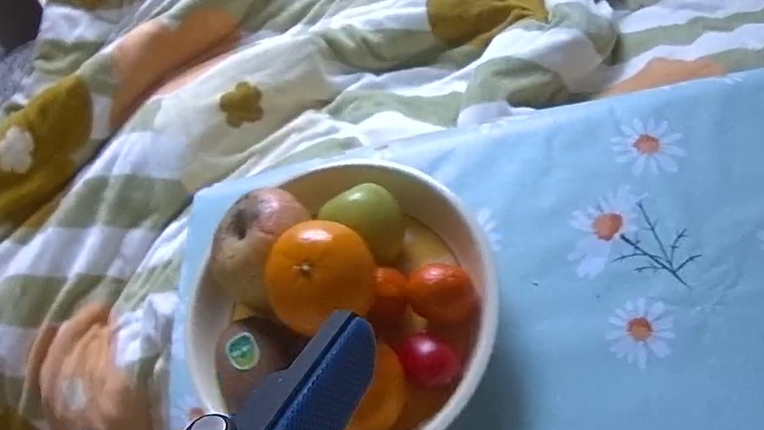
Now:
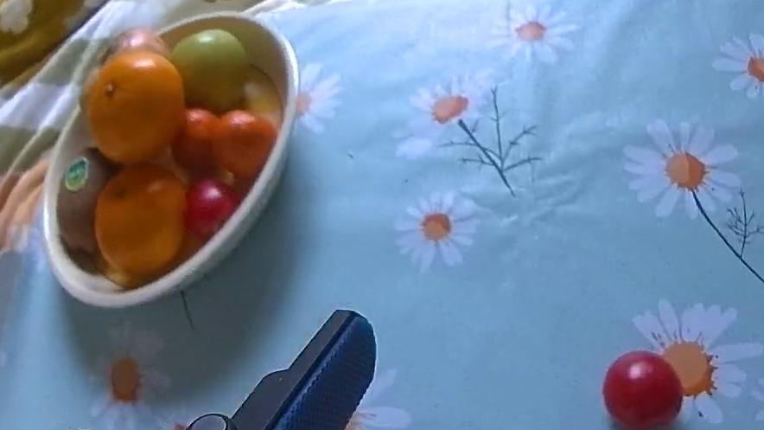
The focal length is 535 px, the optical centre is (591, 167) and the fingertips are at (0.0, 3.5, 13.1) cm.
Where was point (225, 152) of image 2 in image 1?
[428, 306]
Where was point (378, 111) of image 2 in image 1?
[544, 237]
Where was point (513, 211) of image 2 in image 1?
[696, 303]
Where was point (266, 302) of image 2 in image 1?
out of view
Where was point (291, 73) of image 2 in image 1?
[469, 221]
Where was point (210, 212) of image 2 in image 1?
[433, 365]
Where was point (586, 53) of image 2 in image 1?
[698, 157]
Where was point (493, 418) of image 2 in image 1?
out of view
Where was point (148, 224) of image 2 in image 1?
[377, 393]
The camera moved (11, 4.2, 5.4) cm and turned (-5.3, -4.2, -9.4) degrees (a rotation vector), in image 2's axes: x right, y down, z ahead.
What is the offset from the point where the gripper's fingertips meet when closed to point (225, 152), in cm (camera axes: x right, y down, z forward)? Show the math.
Same point in image 1: (428, 306)
Lens distortion: too large to triangulate
Depth ~ 22.2 cm
Right of the camera ~ -18.4 cm
Down from the camera ~ -0.7 cm
Offset = (right, down, depth) - fingertips = (-18.4, -0.7, 22.2) - (0.0, 3.5, 13.1) = (-18.4, -4.2, 9.1) cm
Would closing now pinch that exact spot? no
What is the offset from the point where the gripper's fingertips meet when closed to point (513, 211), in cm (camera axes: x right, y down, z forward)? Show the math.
Same point in image 1: (696, 303)
Lens distortion: small
Corrected for the turn = (696, 303) rotated by (5.3, 4.2, 9.4) degrees = (715, 272)
Parallax in x = 715 - 513 = 202 px
Pixels from centre = 715 - 591 = 124 px
Depth = (focal length * move right - pixels from centre * move ahead) / parallax = (535 * 11 - 124 * 5.4) / 202 = (5885 - 669.6) / 202 = 5215.4 / 202 = 25.8 cm
Right of the camera = (x - centre x) * depth / focal length = (513 - 591) * 25.8 / 535 = -3.8 cm
Down from the camera = (y - centre y) * depth / focal length = (211 - 167) * 25.8 / 535 = 2.1 cm
Offset = (right, down, depth) - fingertips = (-3.8, 2.1, 25.8) - (0.0, 3.5, 13.1) = (-3.8, -1.4, 12.7) cm
Would closing now pinch that exact spot? no
